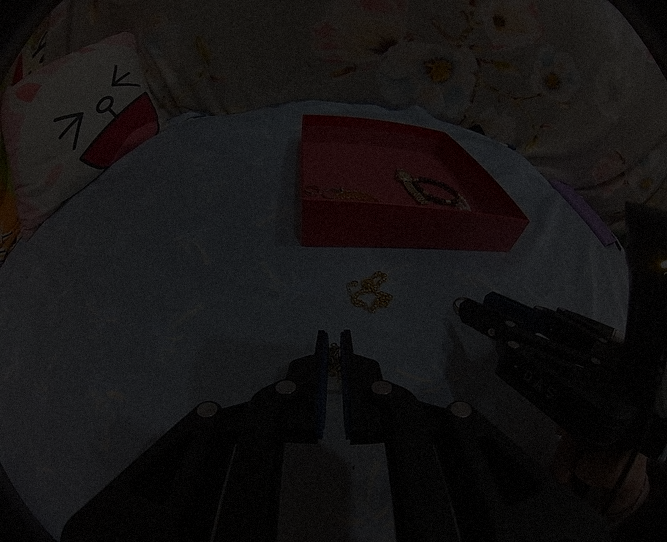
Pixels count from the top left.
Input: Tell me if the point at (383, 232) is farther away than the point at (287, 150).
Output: No.
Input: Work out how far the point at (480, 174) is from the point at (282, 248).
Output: 27.8 centimeters.
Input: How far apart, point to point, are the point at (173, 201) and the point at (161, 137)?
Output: 21.1 centimeters.
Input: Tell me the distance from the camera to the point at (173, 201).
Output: 24.6 centimeters.
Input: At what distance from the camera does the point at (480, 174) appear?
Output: 28.9 centimeters.
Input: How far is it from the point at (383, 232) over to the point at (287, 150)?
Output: 21.8 centimeters.
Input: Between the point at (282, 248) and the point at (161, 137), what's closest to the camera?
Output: The point at (282, 248).
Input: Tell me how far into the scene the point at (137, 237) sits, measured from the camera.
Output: 20.4 centimeters.
